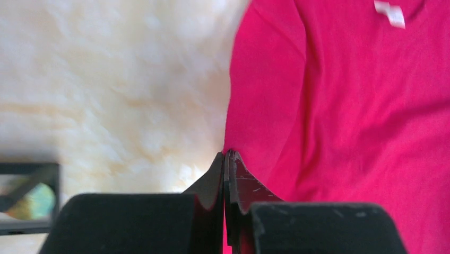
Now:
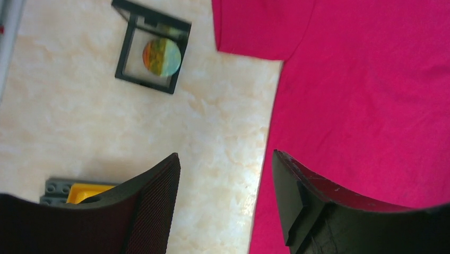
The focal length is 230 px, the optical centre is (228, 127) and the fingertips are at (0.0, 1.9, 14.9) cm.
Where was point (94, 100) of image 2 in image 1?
out of view
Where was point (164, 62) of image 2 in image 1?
[32, 204]
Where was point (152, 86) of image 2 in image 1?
[27, 231]
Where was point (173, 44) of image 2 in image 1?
[38, 186]
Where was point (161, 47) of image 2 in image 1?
[22, 195]
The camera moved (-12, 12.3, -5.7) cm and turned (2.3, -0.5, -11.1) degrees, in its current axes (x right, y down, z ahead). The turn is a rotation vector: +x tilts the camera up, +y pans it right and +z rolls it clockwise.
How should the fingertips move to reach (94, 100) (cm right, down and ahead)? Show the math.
In image 1: out of view, so can't triangulate
Depth by eye ≈ 27.3 cm
Right of the camera ≈ -16.1 cm
Down from the camera ≈ -3.2 cm
Offset = (right, down, depth) - fingertips = (-16.1, -3.2, 27.3) - (0.0, 1.9, 14.9) = (-16.1, -5.1, 12.4) cm
Is that point where the fingertips would close? no
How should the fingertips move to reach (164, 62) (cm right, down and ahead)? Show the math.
In image 1: (32, 204)
Lens distortion: small
Corrected for the turn = (32, 204) rotated by (-2.3, 0.5, 11.1) degrees = (21, 174)
Parallax in x = 21 - 164 = -143 px
Pixels from centre = 21 - 228 = -207 px
Depth = (focal length × move right - pixels from centre × move ahead) / parallax = (230 × (-12) - (-207) × (-5.7)) / (-143) = (-2760 - 1179.9) / (-143) = -3939.9 / (-143) = 27.6 cm
Right of the camera = (x - centre x) × depth / focal length = (164 - 228) × 27.6 / 230 = -7.7 cm
Down from the camera = (y - centre y) × depth / focal length = (62 - 127) × 27.6 / 230 = -7.8 cm
Offset = (right, down, depth) - fingertips = (-7.7, -7.8, 27.6) - (0.0, 1.9, 14.9) = (-7.7, -9.7, 12.7) cm
Is that point where the fingertips would close? no
